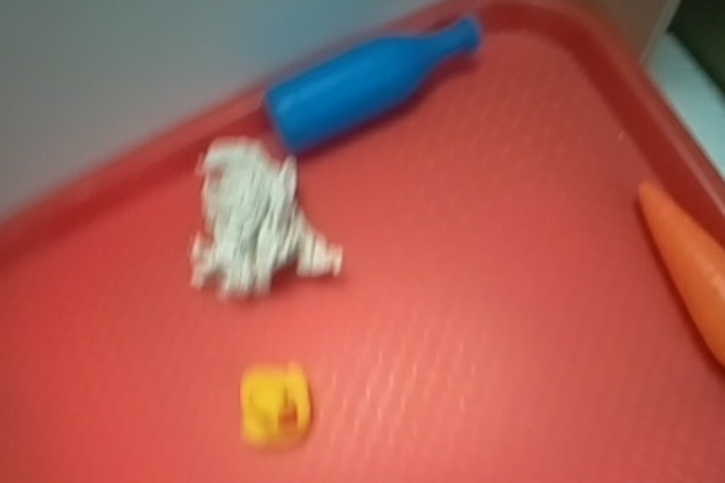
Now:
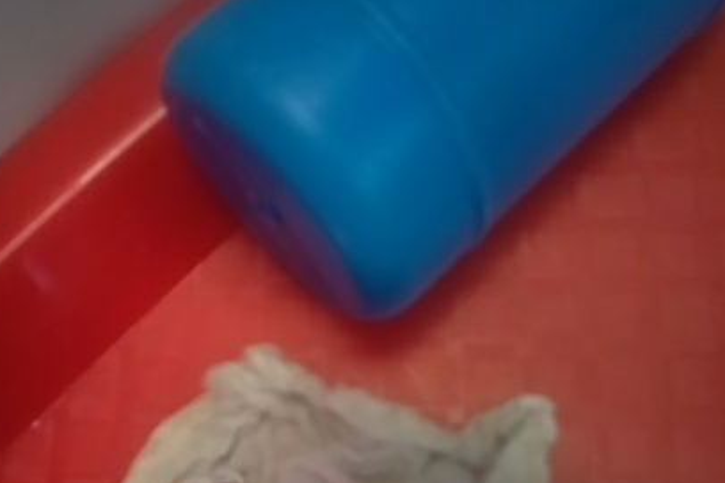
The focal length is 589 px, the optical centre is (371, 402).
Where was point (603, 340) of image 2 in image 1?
[343, 178]
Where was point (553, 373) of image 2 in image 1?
[328, 182]
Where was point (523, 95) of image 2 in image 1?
[322, 114]
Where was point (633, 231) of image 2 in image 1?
[362, 156]
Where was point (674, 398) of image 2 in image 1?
[354, 195]
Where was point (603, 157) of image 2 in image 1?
[363, 137]
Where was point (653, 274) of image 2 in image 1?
[362, 167]
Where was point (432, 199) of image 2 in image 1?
[299, 129]
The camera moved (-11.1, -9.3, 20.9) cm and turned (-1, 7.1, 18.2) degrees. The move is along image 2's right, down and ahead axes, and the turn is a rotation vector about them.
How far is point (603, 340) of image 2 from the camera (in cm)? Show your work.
Same point in image 1: (343, 178)
Lens distortion: small
Without the rotation = (343, 178) rotated by (1, -7.1, -18.2) degrees = (197, 194)
Parallax in x = 197 - 603 = -406 px
Pixels from centre = 197 - 371 = -174 px
Depth = (focal length · move right - pixels from centre · move ahead) / parallax = (589 · (-11.1) - (-174) · 20.9) / (-406) = (-6537.9 - (-3636.6)) / (-406) = -2901.3 / (-406) = 7.1 cm
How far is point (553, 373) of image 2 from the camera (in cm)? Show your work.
Same point in image 1: (328, 182)
Lens distortion: small
Without the rotation = (328, 182) rotated by (1, -7.1, -18.2) degrees = (183, 202)
Parallax in x = 183 - 553 = -370 px
Pixels from centre = 183 - 371 = -188 px
Depth = (focal length · move right - pixels from centre · move ahead) / parallax = (589 · (-11.1) - (-188) · 20.9) / (-370) = (-6537.9 - (-3929.2)) / (-370) = -2608.7 / (-370) = 7.1 cm
